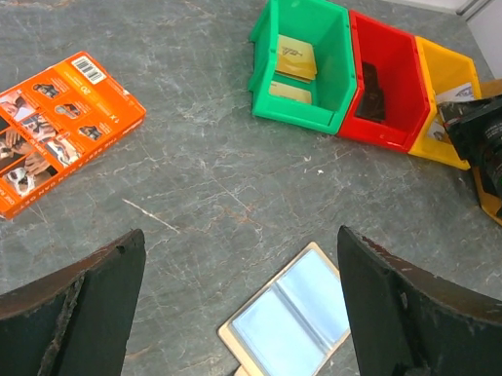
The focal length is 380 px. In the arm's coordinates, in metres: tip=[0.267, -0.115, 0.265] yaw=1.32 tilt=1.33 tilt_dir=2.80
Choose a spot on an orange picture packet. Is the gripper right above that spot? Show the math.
Orange picture packet: pixel (26, 131)
Spot straight below the gripper: (148, 320)
Error right in the image ≈ -0.137 m
Error up in the image ≈ 0.163 m
Image right, in the arm's axes = (cos(yaw), sin(yaw)) = (cos(1.32), sin(1.32)) = (0.248, 0.969)
Image up, in the arm's axes = (-sin(yaw), cos(yaw)) = (-0.969, 0.248)
Move = error right · image right + error up · image up = -0.137 · (0.248, 0.969) + 0.163 · (-0.969, 0.248) = (-0.192, -0.092) m
New position = tip + move = (0.267, -0.115) + (-0.192, -0.092) = (0.075, -0.207) m
Length of the move = √((-0.192)² + (-0.092)²) = 0.213 m
Lined up (within 0.02 m)? 0.213 ≥ 0.02, so no
